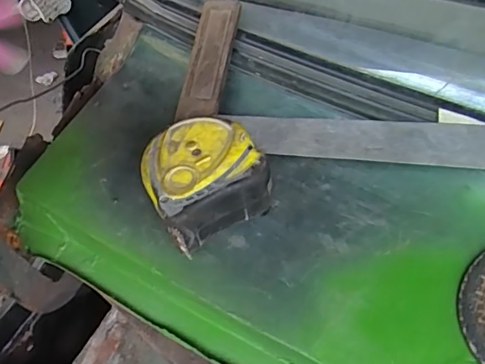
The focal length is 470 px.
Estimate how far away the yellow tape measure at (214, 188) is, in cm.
26.3
